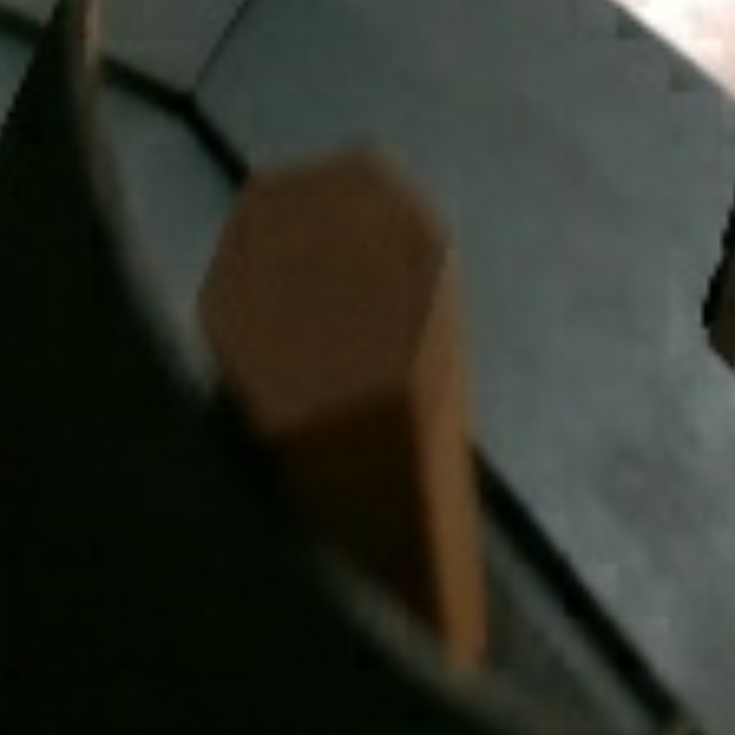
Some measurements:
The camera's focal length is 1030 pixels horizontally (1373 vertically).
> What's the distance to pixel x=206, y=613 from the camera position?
13.0 cm
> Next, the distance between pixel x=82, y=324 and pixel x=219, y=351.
3.0 cm
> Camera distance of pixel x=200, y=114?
46.1 cm
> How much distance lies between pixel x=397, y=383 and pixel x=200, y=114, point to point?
36.0 cm
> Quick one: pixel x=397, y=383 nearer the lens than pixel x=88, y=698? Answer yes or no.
yes
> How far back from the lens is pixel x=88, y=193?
14.9 cm
